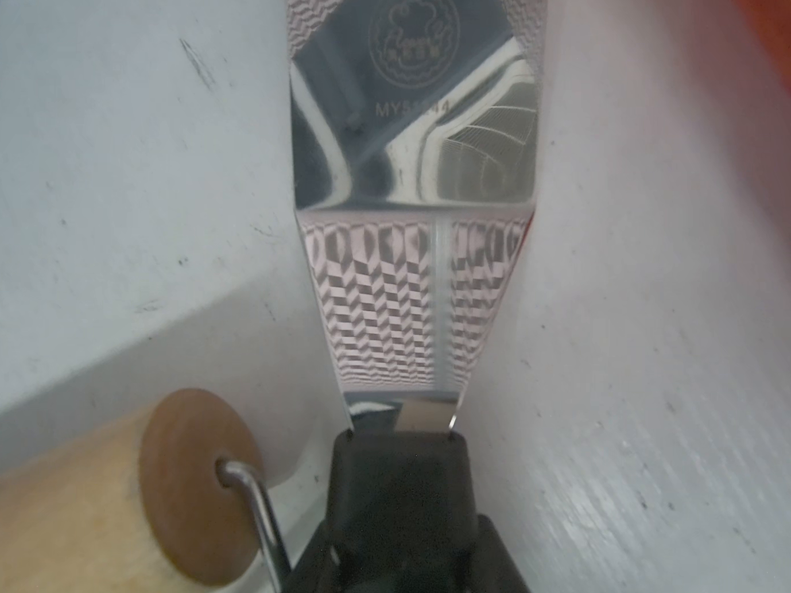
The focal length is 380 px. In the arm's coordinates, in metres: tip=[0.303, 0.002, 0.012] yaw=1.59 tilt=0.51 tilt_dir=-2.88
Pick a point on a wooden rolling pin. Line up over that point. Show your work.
Wooden rolling pin: pixel (39, 537)
Spot straight below the gripper: (391, 531)
Gap right in the image ≈ -0.070 m
Gap up in the image ≈ 0.006 m
Image right, in the arm's axes = (cos(yaw), sin(yaw)) = (cos(1.59), sin(1.59)) = (-0.019, 1.000)
Image up, in the arm's axes = (-sin(yaw), cos(yaw)) = (-1.000, -0.019)
Move = gap right × image right + gap up × image up = -0.070 × (-0.019, 1.000) + 0.006 × (-1.000, -0.019) = (-0.005, -0.070) m
Goal = tip + move = (0.303, 0.002) + (-0.005, -0.070) = (0.298, -0.068) m
Distance to move = √((-0.005)² + (-0.070)²) = 0.070 m
Lined up before the move (within 0.02 m)? 0.070 ≥ 0.02, so no
